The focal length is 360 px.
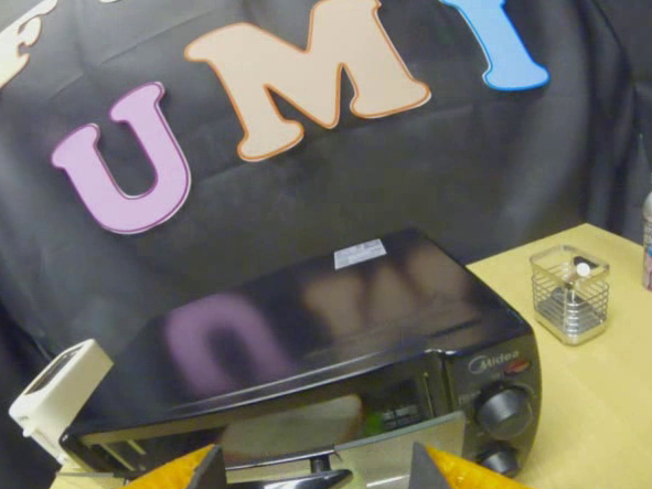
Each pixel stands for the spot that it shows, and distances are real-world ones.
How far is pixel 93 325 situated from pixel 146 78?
24.78 inches

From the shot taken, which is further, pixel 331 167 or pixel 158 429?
pixel 331 167

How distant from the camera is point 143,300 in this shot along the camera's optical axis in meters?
0.700

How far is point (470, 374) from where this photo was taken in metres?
0.167

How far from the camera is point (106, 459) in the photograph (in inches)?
7.32

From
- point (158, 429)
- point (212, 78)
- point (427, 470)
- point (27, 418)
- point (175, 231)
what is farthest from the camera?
point (175, 231)

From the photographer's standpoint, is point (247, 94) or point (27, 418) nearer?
point (27, 418)

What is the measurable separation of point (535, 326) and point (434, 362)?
0.348 meters

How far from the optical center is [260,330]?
25.1cm

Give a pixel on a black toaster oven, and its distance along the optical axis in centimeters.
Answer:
[326,346], 20.1 centimeters

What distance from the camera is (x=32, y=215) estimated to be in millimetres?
630

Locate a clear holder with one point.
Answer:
(569, 293)

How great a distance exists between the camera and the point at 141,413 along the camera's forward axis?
18.6cm

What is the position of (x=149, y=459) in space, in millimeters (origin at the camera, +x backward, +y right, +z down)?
(-216, -146, 191)

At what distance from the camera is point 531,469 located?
0.221 m

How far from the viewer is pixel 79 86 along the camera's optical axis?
55.5cm

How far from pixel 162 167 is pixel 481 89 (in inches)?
23.92

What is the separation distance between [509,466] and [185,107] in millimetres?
717

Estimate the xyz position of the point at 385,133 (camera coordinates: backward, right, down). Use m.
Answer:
(-0.603, 0.102, -0.228)
